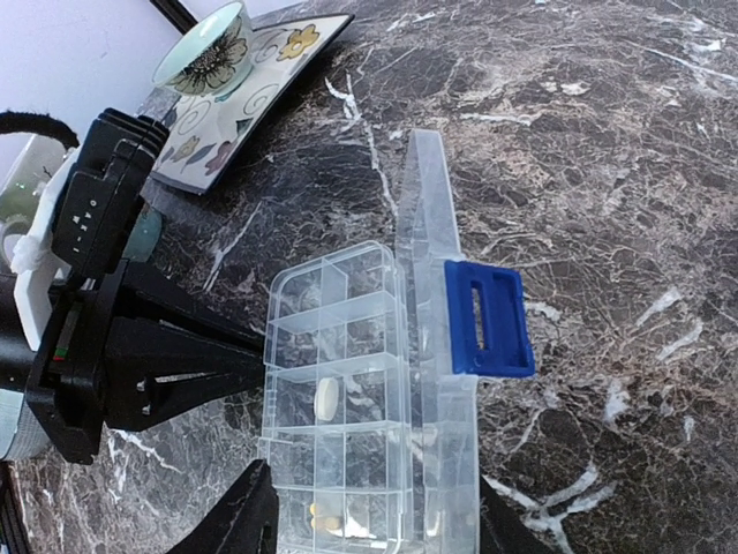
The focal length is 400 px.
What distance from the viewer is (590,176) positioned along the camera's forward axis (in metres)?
0.156

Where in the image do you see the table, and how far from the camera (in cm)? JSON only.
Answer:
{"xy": [600, 139], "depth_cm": 16.1}

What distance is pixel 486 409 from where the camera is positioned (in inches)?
5.49

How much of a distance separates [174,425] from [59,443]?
0.092 m

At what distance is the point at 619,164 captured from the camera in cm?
15.1

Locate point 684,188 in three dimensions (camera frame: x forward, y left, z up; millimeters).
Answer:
(131, -144, 39)

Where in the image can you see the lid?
(432, 231)

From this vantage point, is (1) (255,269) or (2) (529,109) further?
(1) (255,269)

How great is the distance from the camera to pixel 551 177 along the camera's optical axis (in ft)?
0.545

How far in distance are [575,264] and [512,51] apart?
15.6 cm

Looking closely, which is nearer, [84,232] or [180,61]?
[84,232]

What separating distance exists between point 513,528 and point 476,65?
248mm

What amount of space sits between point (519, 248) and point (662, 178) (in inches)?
3.09

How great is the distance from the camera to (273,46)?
356 millimetres

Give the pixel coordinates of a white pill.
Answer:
(329, 398)

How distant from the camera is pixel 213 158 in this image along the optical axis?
29.8cm

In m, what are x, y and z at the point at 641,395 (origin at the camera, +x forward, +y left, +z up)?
(0.113, -0.101, -0.042)

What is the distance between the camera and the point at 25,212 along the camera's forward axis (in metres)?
0.209

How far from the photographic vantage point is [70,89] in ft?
1.615

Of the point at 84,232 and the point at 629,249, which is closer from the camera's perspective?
the point at 84,232
